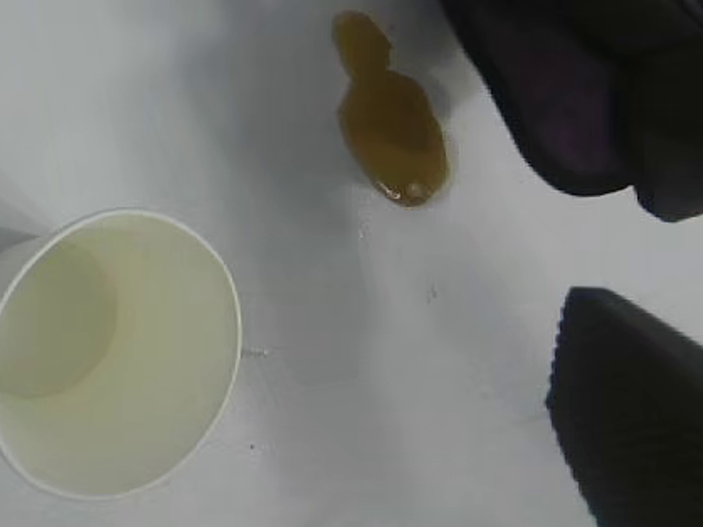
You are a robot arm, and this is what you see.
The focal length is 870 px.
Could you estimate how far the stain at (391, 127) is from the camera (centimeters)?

37.0 cm

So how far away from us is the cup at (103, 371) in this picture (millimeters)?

298 mm

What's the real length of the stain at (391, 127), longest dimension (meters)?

0.089 m

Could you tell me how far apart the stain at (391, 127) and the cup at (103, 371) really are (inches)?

6.1 in

